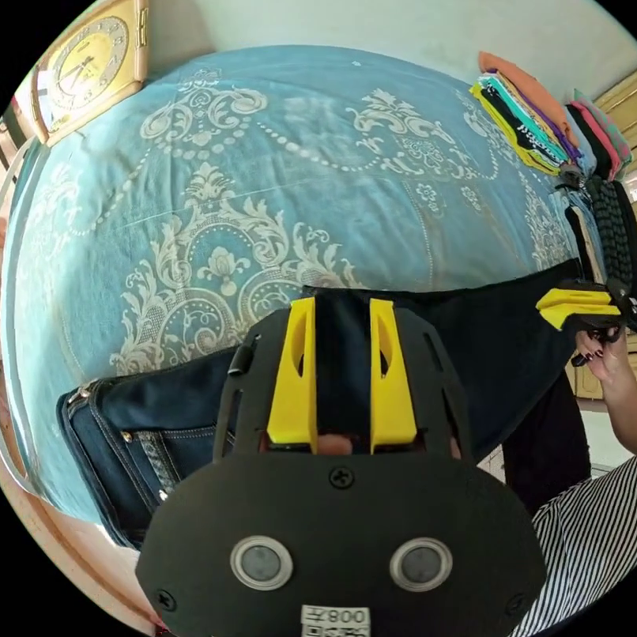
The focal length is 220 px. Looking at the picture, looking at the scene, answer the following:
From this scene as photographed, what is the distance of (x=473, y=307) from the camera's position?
35.3 centimetres

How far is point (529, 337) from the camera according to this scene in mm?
353

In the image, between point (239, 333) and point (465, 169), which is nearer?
point (239, 333)

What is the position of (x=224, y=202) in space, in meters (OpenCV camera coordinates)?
(-0.172, -0.200, 0.343)

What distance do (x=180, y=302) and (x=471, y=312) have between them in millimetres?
509

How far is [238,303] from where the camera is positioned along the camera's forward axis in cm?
33.2

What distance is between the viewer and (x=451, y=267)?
37.9cm

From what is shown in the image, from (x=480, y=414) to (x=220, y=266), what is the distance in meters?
0.534

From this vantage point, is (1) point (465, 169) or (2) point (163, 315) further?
(1) point (465, 169)

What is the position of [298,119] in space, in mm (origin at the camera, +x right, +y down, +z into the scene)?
(-60, -444, 377)

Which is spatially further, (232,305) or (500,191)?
(500,191)

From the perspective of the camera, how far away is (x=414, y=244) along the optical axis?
1.233 ft

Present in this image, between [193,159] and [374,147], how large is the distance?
0.389 metres

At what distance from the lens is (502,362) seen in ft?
1.127

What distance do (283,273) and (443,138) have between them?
0.601 metres

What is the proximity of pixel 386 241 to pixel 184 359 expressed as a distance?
39.5 centimetres

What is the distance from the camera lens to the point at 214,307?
1.073 ft

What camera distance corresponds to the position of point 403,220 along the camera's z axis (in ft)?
1.244

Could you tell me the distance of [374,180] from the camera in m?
0.382

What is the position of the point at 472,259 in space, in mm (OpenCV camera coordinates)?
(326, -125, 388)

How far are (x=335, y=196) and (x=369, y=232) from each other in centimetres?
9.4
